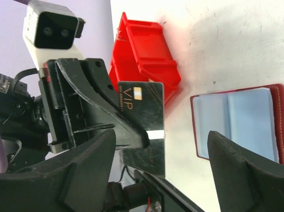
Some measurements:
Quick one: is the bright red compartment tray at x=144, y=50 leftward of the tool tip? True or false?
true

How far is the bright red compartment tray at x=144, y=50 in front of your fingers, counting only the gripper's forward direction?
around 22.4 centimeters

